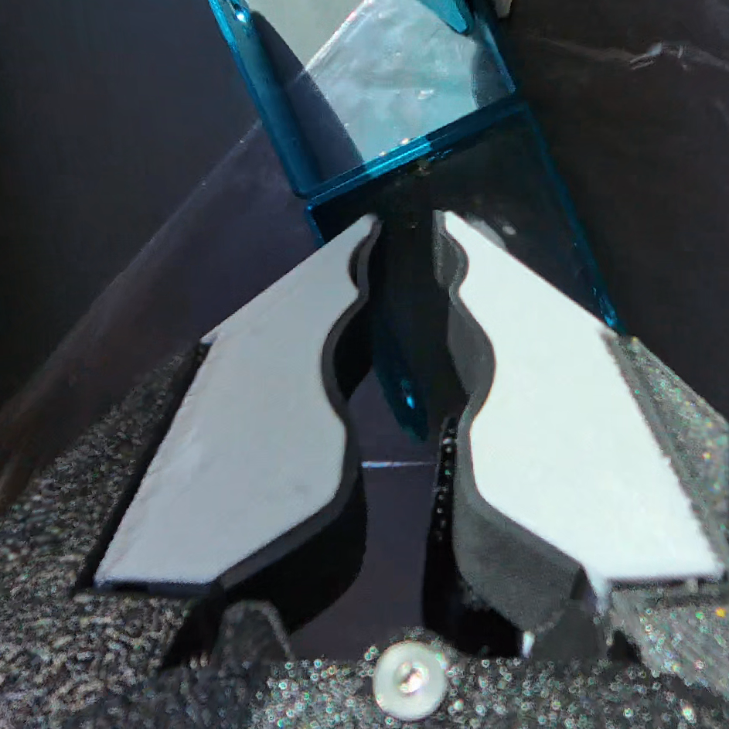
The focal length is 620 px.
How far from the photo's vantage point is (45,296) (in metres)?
0.191

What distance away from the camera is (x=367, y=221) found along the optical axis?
125mm

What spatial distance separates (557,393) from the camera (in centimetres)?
8.4

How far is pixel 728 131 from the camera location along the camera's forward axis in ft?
0.453

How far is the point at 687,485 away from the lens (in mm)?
72

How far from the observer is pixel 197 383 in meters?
0.090

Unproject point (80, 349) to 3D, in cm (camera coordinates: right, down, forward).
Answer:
(-8.2, -0.8, 19.3)

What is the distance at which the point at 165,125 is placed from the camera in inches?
6.69

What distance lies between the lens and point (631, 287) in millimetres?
153

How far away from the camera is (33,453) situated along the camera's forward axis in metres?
0.205
